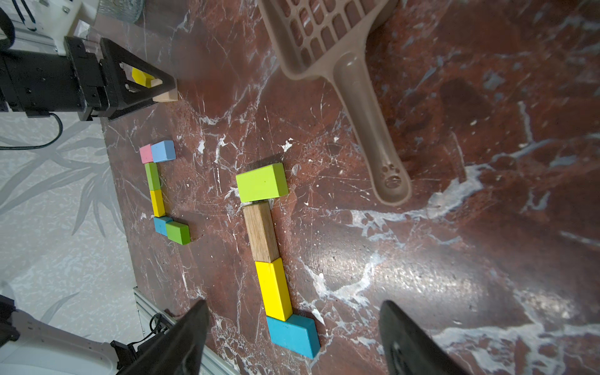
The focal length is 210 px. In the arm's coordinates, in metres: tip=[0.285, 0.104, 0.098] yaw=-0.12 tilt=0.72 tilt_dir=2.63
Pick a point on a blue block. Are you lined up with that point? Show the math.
Blue block: pixel (294, 335)
Where the gripper would land if lowered vertically: (369, 237)
Error right in the picture ≈ -0.062 m
Error up in the picture ≈ -0.114 m
Picture right, in the arm's axes = (cos(yaw), sin(yaw)) = (cos(-0.12), sin(-0.12)) = (0.993, -0.120)
Picture up, in the arm's axes = (-sin(yaw), cos(yaw)) = (0.120, 0.993)
Move = error right · picture right + error up · picture up = -0.062 · (0.993, -0.120) + (-0.114) · (0.120, 0.993) = (-0.075, -0.106) m
New position = tip + move = (0.285, 0.104) + (-0.075, -0.106) = (0.210, -0.002) m
Distance to move = √((-0.075)² + (-0.106)²) = 0.130 m
Lined up (within 0.02 m)? 0.130 ≥ 0.02, so no
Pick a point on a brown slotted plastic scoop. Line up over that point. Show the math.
Brown slotted plastic scoop: pixel (317, 32)
Where the gripper would land if lowered vertically: (369, 237)
Error right in the picture ≈ -0.051 m
Error up in the picture ≈ 0.146 m
Picture right, in the arm's axes = (cos(yaw), sin(yaw)) = (cos(-0.12), sin(-0.12)) = (0.993, -0.120)
Picture up, in the arm's axes = (-sin(yaw), cos(yaw)) = (0.120, 0.993)
Move = error right · picture right + error up · picture up = -0.051 · (0.993, -0.120) + 0.146 · (0.120, 0.993) = (-0.033, 0.151) m
New position = tip + move = (0.285, 0.104) + (-0.033, 0.151) = (0.252, 0.255) m
Distance to move = √((-0.033)² + 0.151²) = 0.155 m
Lined up already (within 0.02 m)? 0.155 ≥ 0.02, so no
